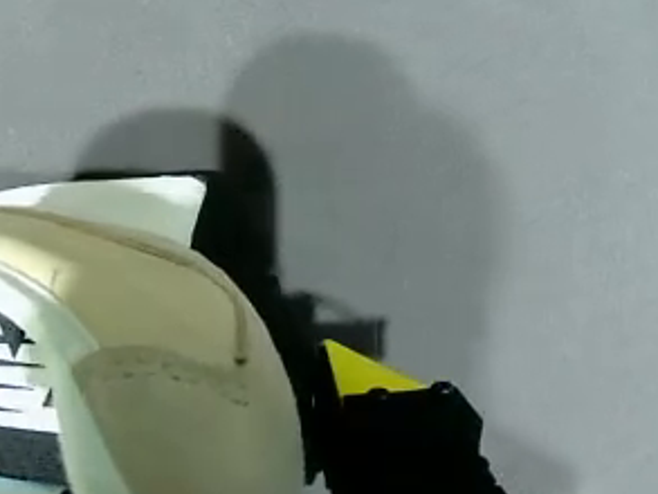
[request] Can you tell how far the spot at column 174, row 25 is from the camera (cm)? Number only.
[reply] 14.7
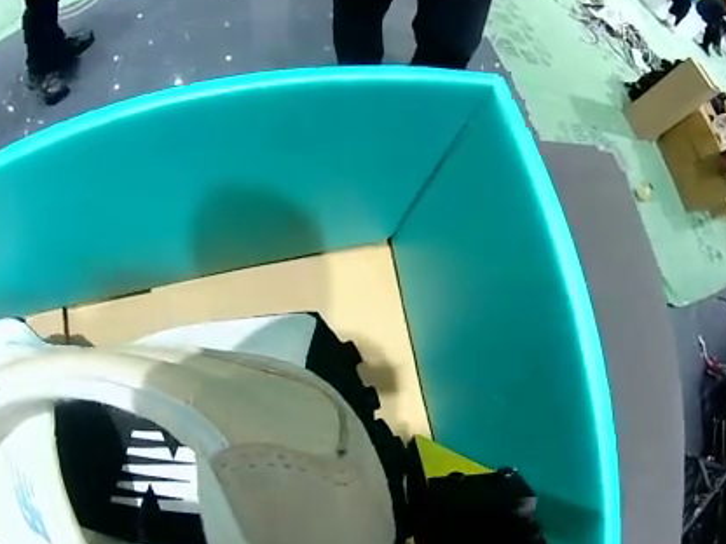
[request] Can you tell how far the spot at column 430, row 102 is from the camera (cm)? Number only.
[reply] 10.4
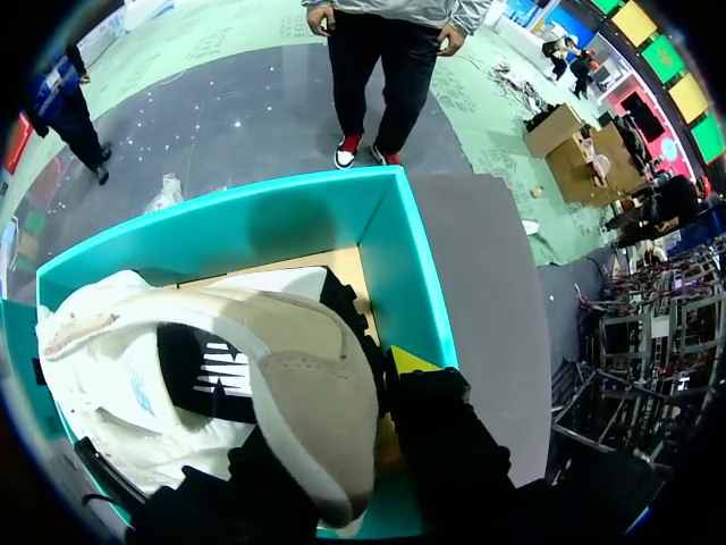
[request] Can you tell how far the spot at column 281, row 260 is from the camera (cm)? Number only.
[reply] 23.5
